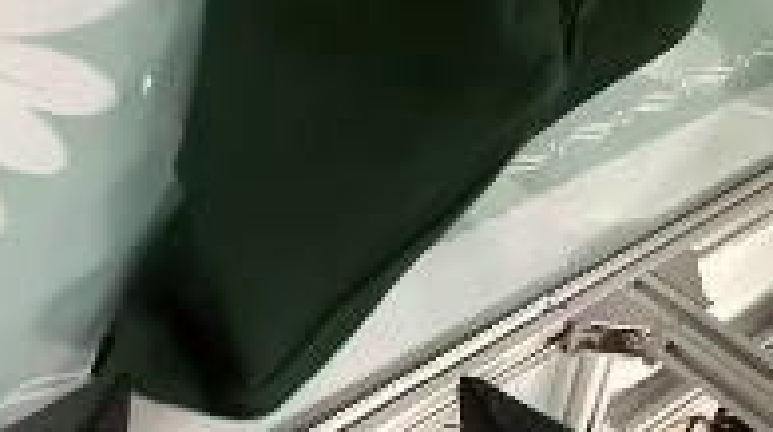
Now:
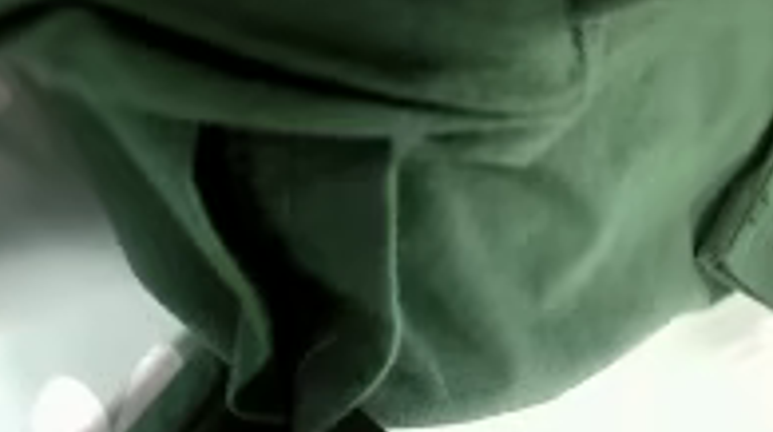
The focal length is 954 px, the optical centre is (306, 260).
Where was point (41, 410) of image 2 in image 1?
out of view
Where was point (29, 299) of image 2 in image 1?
out of view
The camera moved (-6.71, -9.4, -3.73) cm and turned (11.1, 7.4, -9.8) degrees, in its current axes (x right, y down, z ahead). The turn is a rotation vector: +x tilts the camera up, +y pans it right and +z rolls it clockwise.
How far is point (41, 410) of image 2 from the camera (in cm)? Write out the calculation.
Match in image 1: out of view, so can't triangulate
Depth by eye: about 16.8 cm
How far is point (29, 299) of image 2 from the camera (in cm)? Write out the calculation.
Match in image 1: out of view, so can't triangulate
Depth by eye: about 15.5 cm
